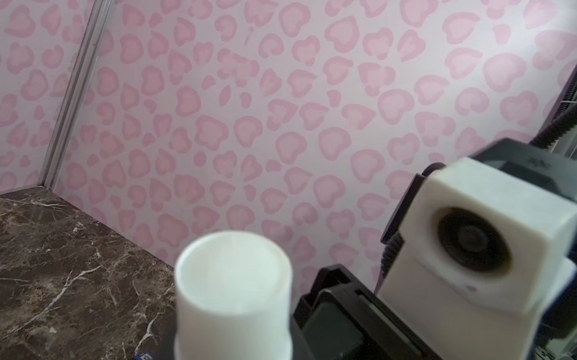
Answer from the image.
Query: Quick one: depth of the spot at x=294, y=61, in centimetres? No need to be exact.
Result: Around 69 centimetres.
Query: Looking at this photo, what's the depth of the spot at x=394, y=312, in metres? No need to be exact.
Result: Roughly 0.15 metres.
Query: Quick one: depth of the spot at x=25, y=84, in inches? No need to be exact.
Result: 22 inches from the camera.
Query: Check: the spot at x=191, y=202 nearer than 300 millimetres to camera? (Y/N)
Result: N
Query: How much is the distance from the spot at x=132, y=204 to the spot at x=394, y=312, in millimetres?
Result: They're about 756 millimetres apart.
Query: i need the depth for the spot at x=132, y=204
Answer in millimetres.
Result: Around 750 millimetres.
